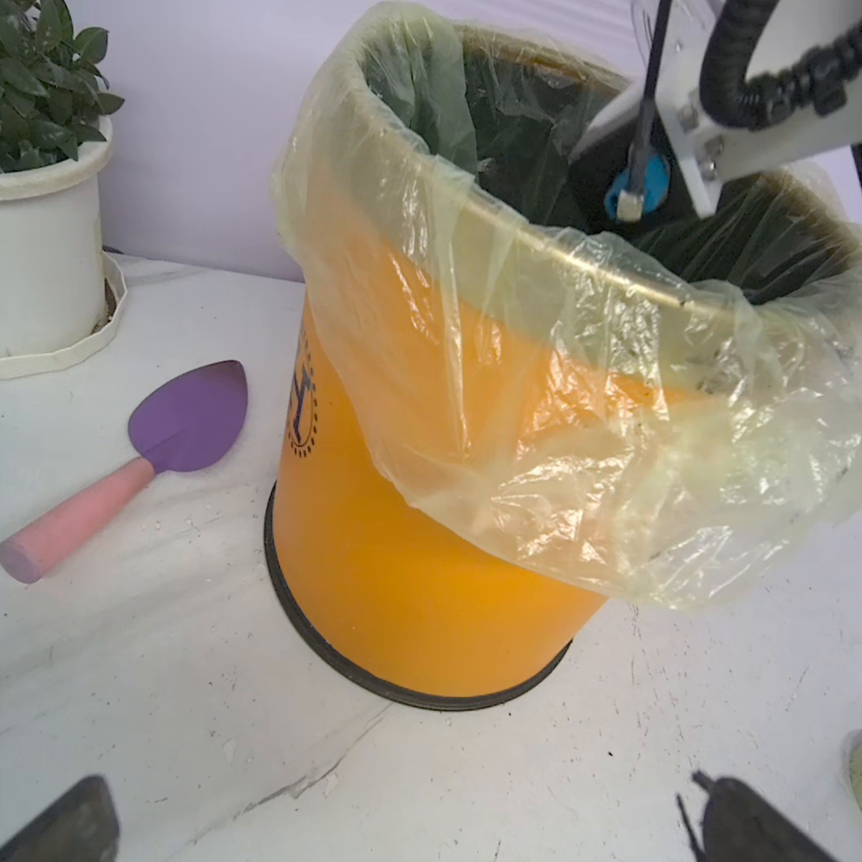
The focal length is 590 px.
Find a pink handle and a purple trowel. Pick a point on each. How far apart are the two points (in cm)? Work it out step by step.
Pink handle: pixel (77, 518), depth ≈ 33.2 cm
Purple trowel: pixel (186, 420), depth ≈ 42.0 cm
Gap across the image ≈ 6.6 cm
Depth gap = 42.0 − 33.2 = 8.8 cm
Straight-line distance = √(gap across the image² + depth gap²) = √(6.6² + 8.8²) = 11.0 cm
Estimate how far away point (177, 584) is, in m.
0.352
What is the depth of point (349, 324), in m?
0.196
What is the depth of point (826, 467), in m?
0.165
